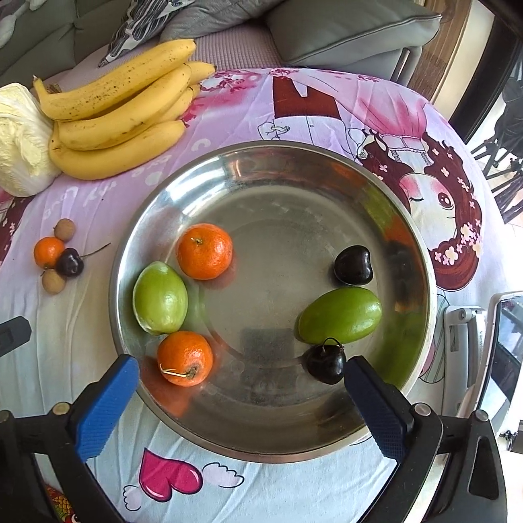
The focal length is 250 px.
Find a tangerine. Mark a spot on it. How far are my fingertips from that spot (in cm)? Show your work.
Where the fingertips would meet: at (241, 350), depth ≈ 12.9 cm
Tangerine: at (204, 249), depth ≈ 16.0 cm
Forward = object depth − fingertip depth = 16.0 − 12.9 = 3.1 cm
Right of the fingertips ≈ -2.3 cm
Down from the fingertips ≈ -5.8 cm
Distance = √(forward² + right² + down²) = √(3.1² + (-2.3)² + (-5.8)²) = 7.0 cm
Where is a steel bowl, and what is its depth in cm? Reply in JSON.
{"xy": [291, 204], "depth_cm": 19.8}
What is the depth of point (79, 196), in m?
0.230
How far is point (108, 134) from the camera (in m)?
0.188
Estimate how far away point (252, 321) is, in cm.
17.7
